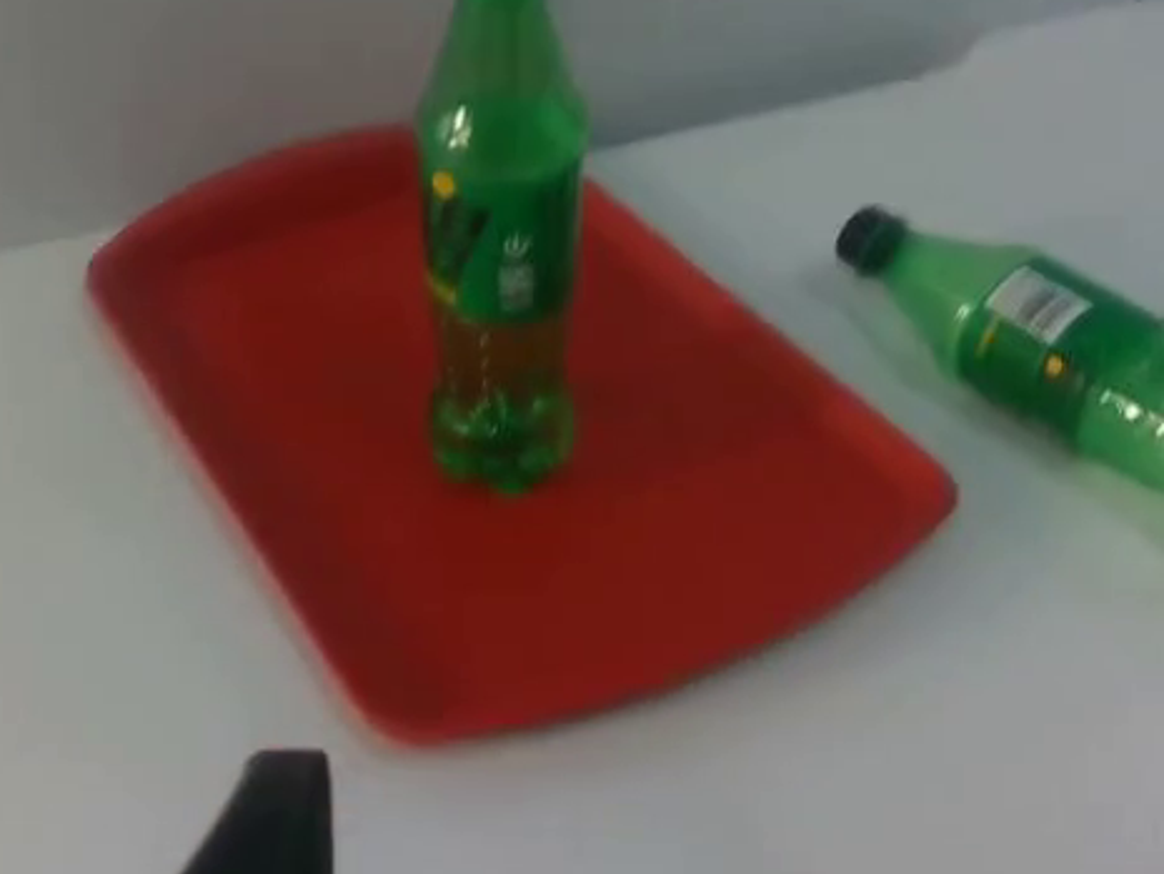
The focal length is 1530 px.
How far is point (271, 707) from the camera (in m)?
0.547
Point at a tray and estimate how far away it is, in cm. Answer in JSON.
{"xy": [664, 582], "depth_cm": 58.2}
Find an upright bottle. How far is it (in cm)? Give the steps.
Position in the image: (501, 204)
Endpoints: (424, 189), (582, 189)
Apparent span = 582 - 424 = 158 px
Actual span ≈ 5.5 cm
Depth = focal length * actual span / apparent span = 1530 * 5.5 / 158 = 53.3 cm
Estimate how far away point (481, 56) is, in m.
0.506
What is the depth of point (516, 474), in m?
0.618
